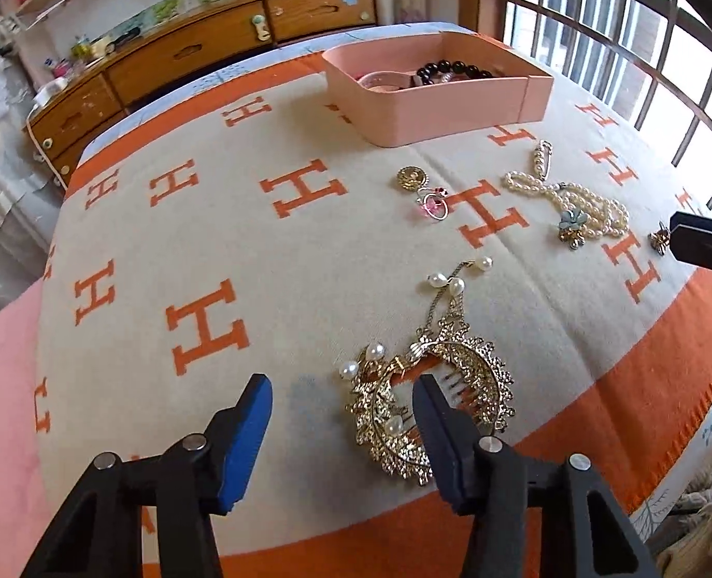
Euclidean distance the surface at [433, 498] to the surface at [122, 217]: 12 inches
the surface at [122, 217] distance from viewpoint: 8 inches
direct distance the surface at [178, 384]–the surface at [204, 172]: 7 inches
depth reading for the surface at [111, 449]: 5 inches
